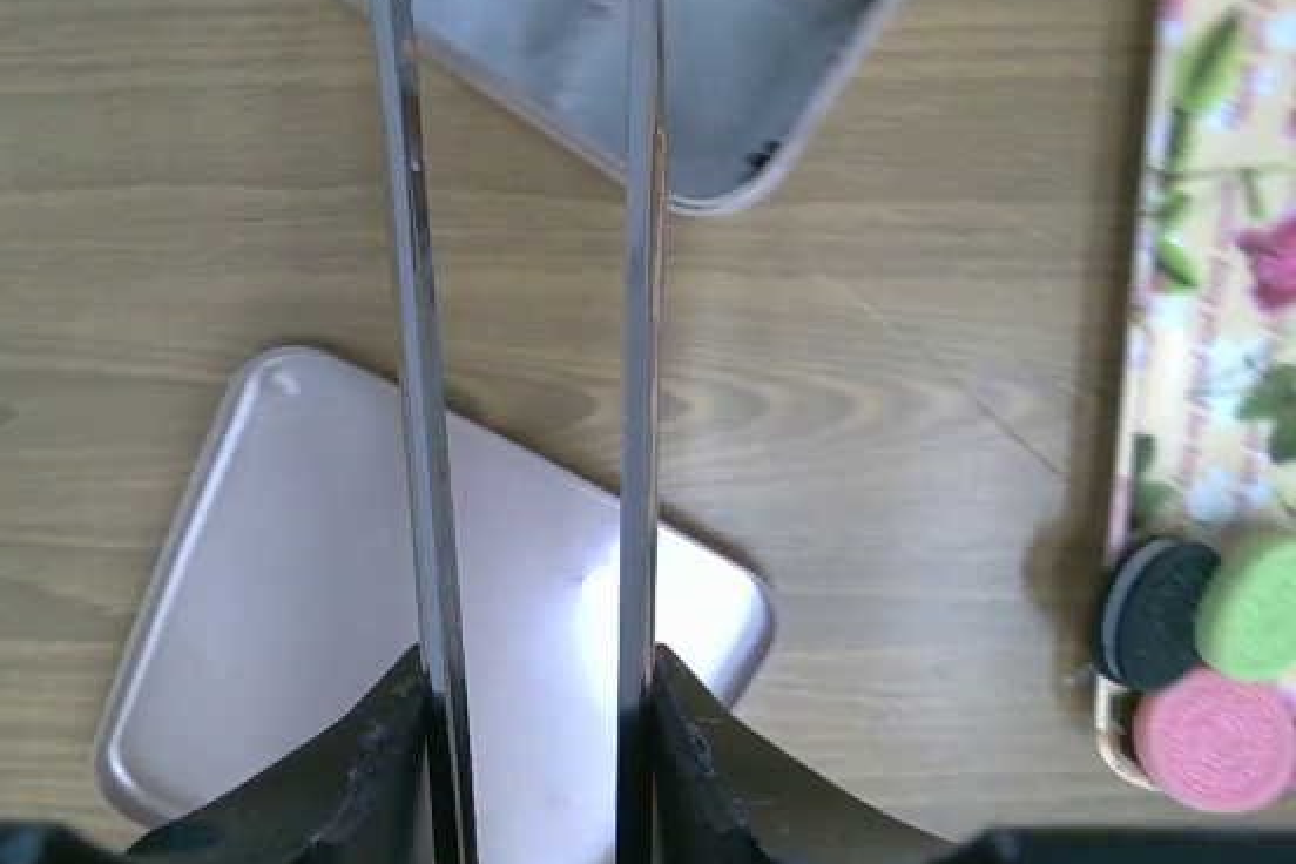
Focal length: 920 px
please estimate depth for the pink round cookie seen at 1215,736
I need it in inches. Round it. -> about 11 inches
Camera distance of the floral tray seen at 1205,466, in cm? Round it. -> about 27 centimeters
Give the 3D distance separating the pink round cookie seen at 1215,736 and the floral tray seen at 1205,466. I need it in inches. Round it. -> about 3 inches
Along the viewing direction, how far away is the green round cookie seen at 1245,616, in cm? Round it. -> about 26 centimeters
